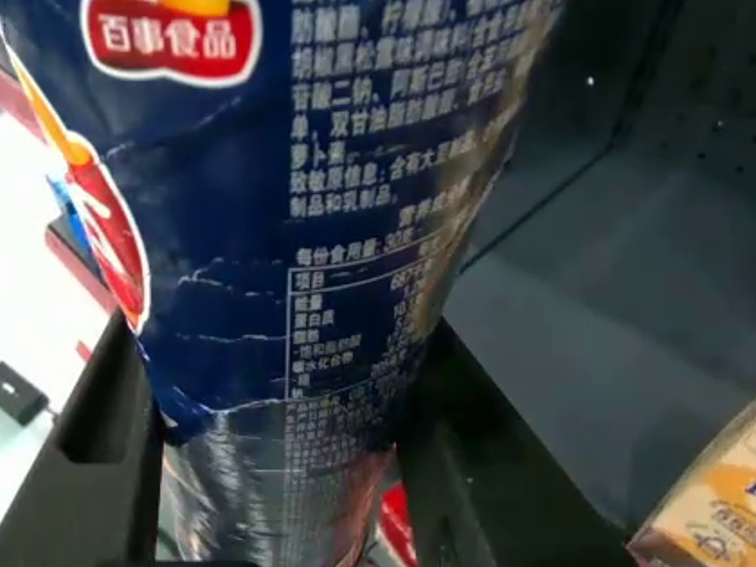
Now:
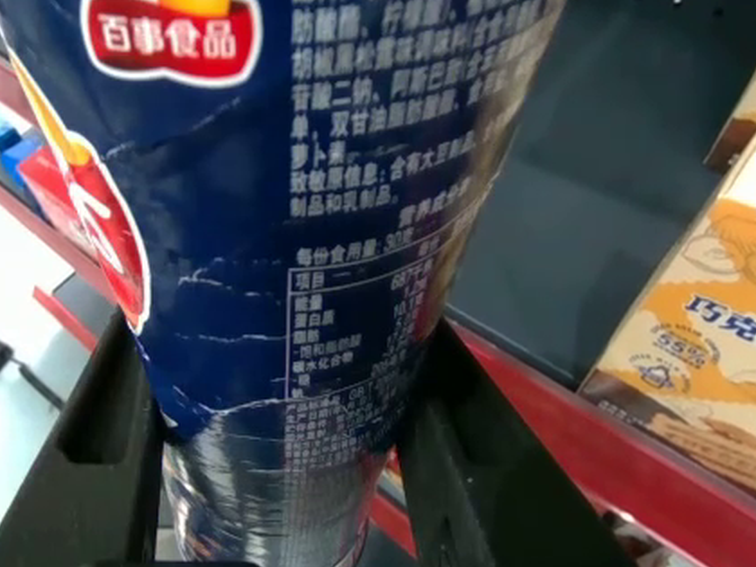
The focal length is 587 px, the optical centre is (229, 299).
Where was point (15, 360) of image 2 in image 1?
[49, 410]
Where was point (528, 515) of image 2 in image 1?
on the gripper
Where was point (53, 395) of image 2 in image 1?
hidden
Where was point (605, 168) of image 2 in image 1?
[663, 318]
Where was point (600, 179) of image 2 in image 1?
[657, 328]
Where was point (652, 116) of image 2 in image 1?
[712, 272]
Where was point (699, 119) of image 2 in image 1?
out of view
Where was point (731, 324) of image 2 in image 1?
out of view
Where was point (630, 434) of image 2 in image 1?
out of view
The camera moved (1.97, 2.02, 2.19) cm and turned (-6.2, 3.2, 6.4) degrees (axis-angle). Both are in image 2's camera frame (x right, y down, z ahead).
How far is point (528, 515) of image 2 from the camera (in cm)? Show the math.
In image 1: it moves with the camera, so can't triangulate
Estimated depth ≈ 7.4 cm
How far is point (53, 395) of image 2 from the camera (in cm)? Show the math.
In image 1: hidden, so can't triangulate
Estimated depth ≈ 132.3 cm
